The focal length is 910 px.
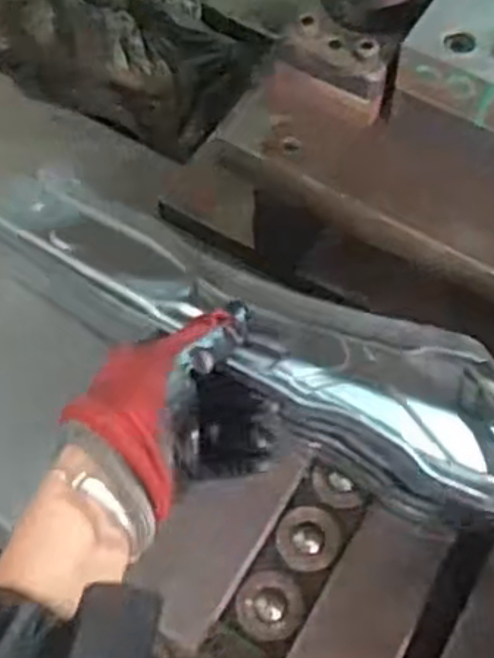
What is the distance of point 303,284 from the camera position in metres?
0.678

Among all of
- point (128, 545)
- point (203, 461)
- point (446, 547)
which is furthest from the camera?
point (446, 547)

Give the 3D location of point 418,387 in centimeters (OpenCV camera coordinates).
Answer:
(10.3, 3.4, 54.5)

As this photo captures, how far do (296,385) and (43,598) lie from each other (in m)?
0.174

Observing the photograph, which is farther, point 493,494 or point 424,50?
point 424,50

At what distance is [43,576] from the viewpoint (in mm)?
432

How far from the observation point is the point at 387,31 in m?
0.572

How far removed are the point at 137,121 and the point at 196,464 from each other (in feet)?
1.213

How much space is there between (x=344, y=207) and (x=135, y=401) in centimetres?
18.4

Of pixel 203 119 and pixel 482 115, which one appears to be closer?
pixel 482 115

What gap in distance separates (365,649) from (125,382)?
0.251 meters

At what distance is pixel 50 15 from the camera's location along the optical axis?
0.784 metres

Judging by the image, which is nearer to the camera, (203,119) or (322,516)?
(322,516)

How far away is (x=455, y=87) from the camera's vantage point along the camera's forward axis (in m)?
0.539

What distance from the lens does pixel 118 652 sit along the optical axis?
401 millimetres

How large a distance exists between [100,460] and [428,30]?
1.055 feet

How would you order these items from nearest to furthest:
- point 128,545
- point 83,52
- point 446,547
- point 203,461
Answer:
point 128,545 → point 203,461 → point 446,547 → point 83,52

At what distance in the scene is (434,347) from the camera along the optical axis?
555 millimetres

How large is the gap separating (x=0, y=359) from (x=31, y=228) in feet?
0.473

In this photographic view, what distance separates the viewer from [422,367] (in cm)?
54.8

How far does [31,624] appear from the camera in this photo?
16.46 inches

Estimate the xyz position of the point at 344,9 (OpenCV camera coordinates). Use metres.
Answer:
(0.063, -0.208, 0.571)

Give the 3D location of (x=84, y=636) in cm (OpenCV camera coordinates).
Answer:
(-6.7, 12.7, 40.2)
